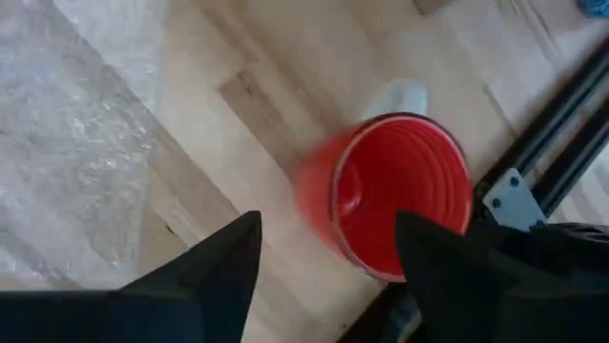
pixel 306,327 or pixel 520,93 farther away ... Pixel 520,93
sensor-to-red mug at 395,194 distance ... 21.9 cm
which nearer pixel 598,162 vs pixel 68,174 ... Pixel 68,174
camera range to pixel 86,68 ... 20.1 cm
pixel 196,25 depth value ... 22.1 cm
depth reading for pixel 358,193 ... 24.2 cm
